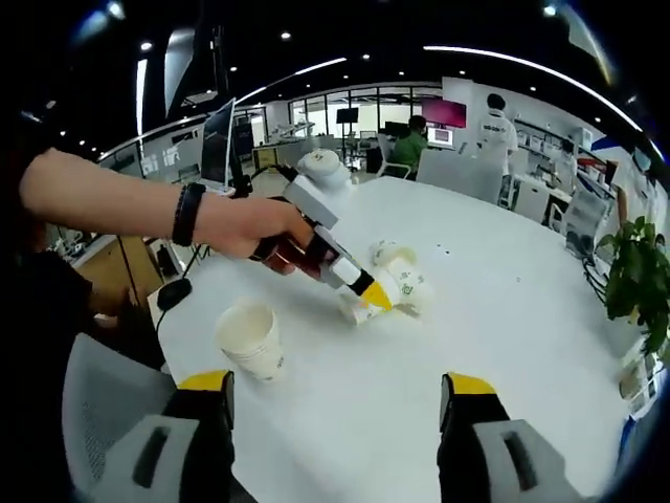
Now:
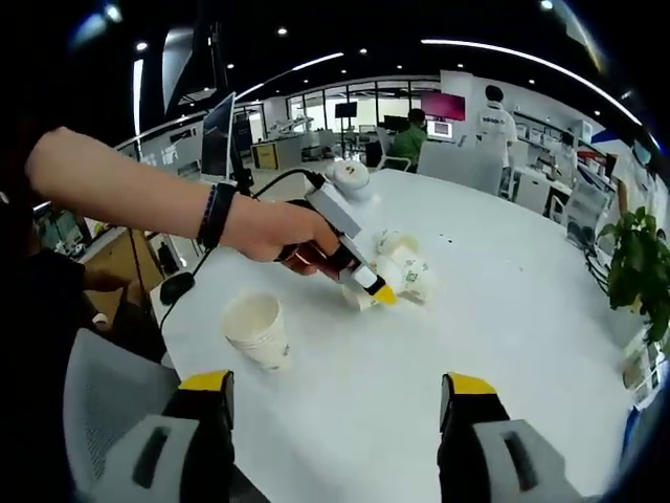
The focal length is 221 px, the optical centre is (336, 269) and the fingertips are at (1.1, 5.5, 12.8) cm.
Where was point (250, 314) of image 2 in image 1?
[245, 325]
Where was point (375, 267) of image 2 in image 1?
[363, 268]
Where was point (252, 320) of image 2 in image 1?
[247, 331]
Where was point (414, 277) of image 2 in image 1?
[409, 290]
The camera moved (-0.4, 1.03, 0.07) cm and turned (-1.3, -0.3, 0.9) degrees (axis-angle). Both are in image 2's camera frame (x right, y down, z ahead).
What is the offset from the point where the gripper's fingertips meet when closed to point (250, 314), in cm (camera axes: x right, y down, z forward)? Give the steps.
In image 1: (245, 325)
Lens distortion: small
Without the rotation = (245, 325) rotated by (1.3, 0.3, -0.9) degrees = (248, 321)
Shift in y = 321 - 314 = 7 px, too small to triangulate
Depth by eye ≈ 25.0 cm
Right of the camera ≈ -10.4 cm
Down from the camera ≈ 5.5 cm
From the fingertips = (right, down, depth) - fingertips = (-10.4, 5.5, 25.0) - (1.1, 5.5, 12.8) = (-11.5, 0.0, 12.2) cm
If I closed now, would that point be between the fingertips? no
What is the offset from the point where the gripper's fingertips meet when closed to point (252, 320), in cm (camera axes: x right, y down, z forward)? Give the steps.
In image 1: (247, 331)
Lens distortion: small
Without the rotation = (247, 331) rotated by (1.3, 0.3, -0.9) degrees = (250, 327)
Shift in y = 327 - 320 = 7 px, too small to triangulate
Depth by eye ≈ 25.0 cm
Right of the camera ≈ -10.1 cm
Down from the camera ≈ 6.1 cm
From the fingertips = (right, down, depth) - fingertips = (-10.1, 6.1, 25.0) - (1.1, 5.5, 12.8) = (-11.2, 0.6, 12.2) cm
If I closed now, would that point be between the fingertips? no
